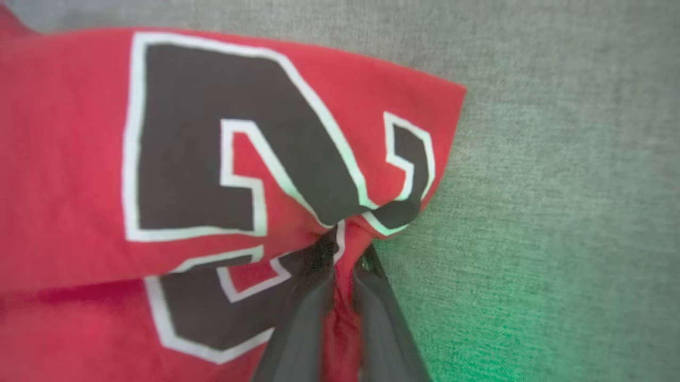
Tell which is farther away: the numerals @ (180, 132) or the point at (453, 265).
My answer is the point at (453, 265).
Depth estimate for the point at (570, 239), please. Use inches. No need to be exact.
It's roughly 3in from the lens.
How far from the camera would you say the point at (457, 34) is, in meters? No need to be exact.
It's roughly 0.08m from the lens.
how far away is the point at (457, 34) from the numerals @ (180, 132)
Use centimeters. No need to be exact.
My estimate is 8cm.
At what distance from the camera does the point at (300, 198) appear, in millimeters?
Around 62mm.
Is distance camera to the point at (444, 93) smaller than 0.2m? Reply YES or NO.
YES.
